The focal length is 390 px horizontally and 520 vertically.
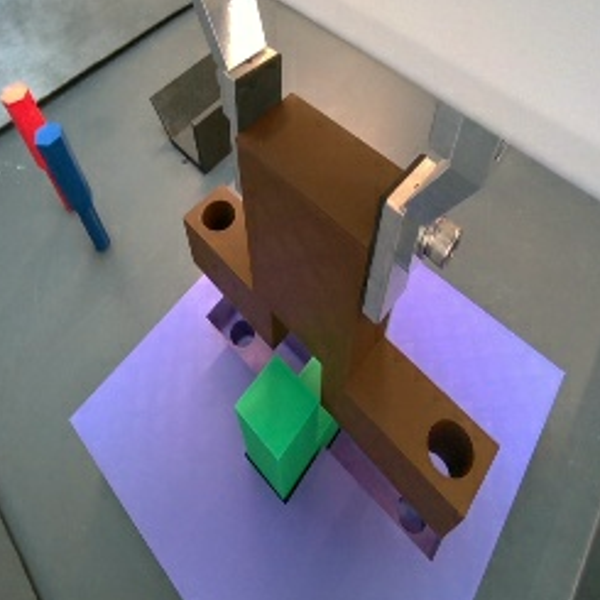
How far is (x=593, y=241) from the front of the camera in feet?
1.215

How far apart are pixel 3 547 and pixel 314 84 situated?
0.460 metres

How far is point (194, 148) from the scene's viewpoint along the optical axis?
1.400 ft

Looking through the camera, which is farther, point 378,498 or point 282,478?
point 378,498

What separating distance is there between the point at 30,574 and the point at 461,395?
301 mm

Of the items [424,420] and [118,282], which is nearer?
[424,420]

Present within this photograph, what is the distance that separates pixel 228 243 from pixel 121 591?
7.38 inches

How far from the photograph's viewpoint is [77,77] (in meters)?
0.499

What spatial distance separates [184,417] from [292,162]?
15.5cm

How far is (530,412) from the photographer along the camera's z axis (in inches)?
9.49

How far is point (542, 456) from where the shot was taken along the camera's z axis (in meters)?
0.283

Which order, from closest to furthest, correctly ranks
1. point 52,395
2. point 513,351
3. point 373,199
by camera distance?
point 373,199, point 513,351, point 52,395

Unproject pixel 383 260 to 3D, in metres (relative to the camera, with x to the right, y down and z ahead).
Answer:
(0.026, -0.009, 0.120)

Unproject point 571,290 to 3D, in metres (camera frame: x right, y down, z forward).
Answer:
(0.242, -0.006, 0.346)

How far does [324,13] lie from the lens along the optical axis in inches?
3.11

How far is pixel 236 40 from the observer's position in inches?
5.48

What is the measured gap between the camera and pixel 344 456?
0.251 m

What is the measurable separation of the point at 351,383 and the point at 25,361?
29.5cm

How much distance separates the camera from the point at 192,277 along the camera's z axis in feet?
1.168

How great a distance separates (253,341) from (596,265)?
12.53 inches

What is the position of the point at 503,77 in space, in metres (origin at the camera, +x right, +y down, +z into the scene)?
(0.032, -0.027, 0.062)

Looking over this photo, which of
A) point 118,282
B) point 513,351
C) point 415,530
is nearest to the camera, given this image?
point 415,530

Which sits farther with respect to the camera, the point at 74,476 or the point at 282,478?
the point at 74,476
